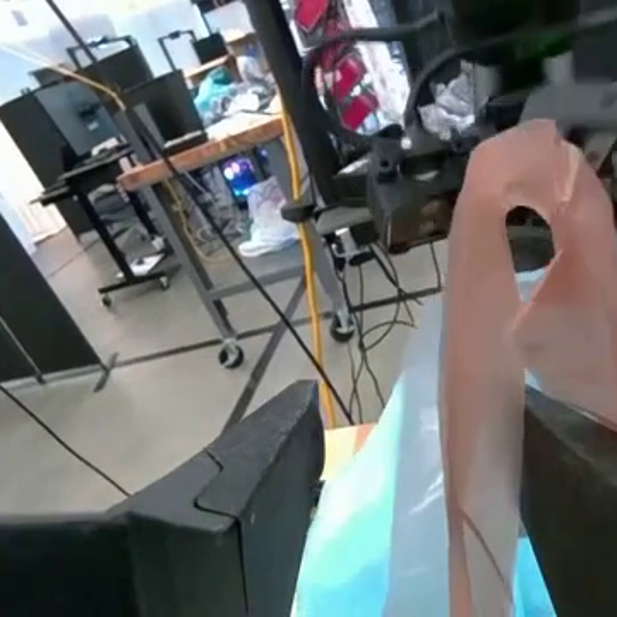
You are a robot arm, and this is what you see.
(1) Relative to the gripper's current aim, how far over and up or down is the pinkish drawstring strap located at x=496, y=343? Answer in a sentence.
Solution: To face the pinkish drawstring strap located at x=496, y=343 head-on, the hand should translate 12 millimetres to the right and 17 millimetres up.
